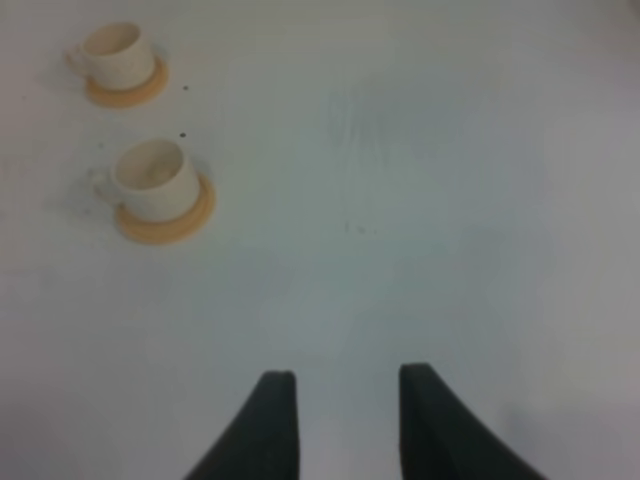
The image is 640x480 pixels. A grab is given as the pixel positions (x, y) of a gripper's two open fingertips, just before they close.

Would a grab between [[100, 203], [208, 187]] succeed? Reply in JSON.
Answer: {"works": true}

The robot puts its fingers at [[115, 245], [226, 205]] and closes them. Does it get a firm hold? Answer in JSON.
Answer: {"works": false, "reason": "slips"}

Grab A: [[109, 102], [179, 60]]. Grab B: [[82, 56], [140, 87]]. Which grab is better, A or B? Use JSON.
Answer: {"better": "B", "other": "misses"}

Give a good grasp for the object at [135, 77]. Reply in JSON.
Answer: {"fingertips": [[76, 65], [166, 54]]}

